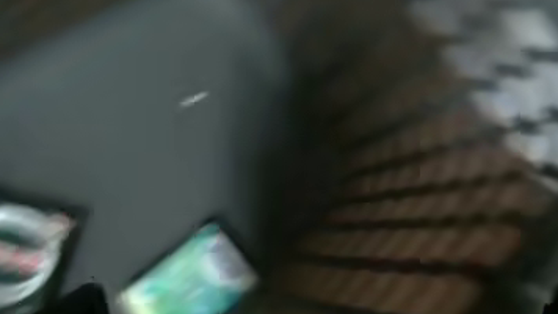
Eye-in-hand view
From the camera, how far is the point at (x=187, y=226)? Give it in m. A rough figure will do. around 0.40 metres
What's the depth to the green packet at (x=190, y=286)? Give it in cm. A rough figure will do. around 38 centimetres
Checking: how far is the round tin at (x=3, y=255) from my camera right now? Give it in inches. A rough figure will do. around 14 inches
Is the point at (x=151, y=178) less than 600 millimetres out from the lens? yes
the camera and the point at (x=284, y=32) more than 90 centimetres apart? no
